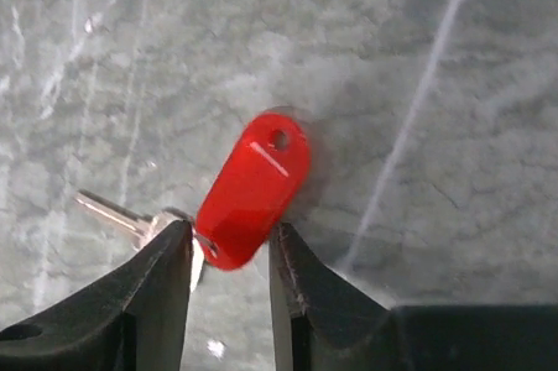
Could you tell me the width of the red-headed key at column 262, row 176? Answer: 20 mm
Compute the depth of the red-headed key at column 262, row 176 in camera coordinates. Answer: 140 mm
